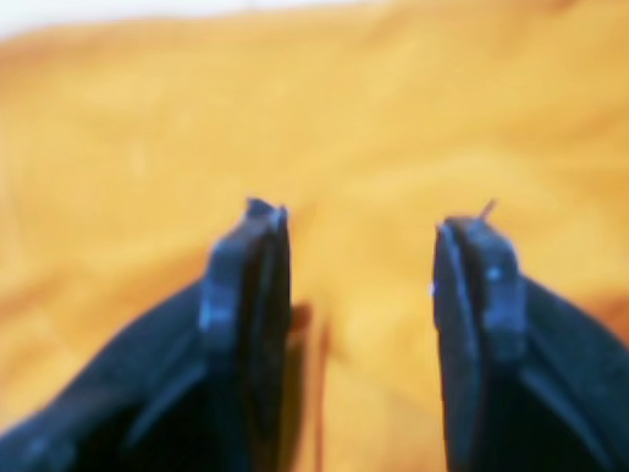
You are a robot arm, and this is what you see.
- Depth to the surface at (86,106), please.
- 204 millimetres
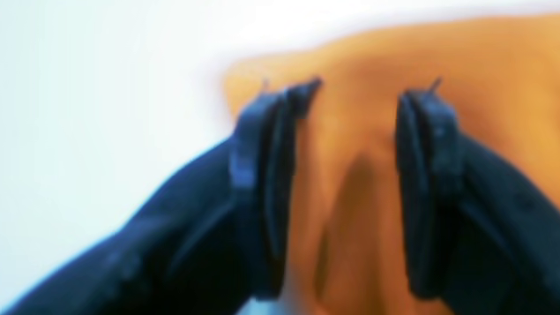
- Depth to the surface at (56,33), please.
- 160 millimetres
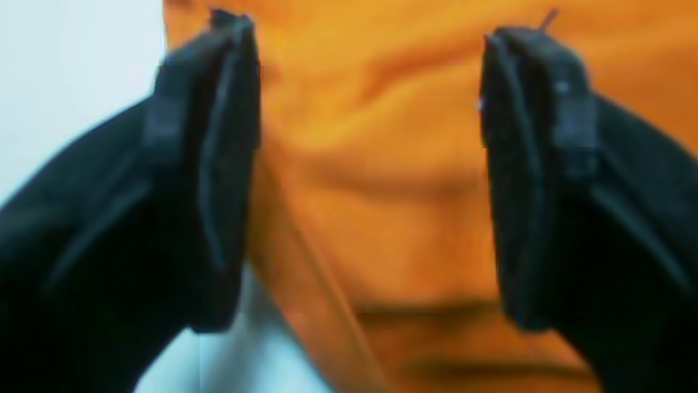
- Depth to the surface at (627,353), please.
- 76 millimetres
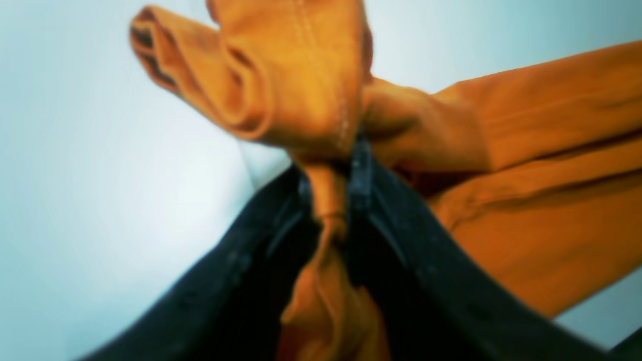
- Depth to the surface at (110,192), please.
- 192 millimetres
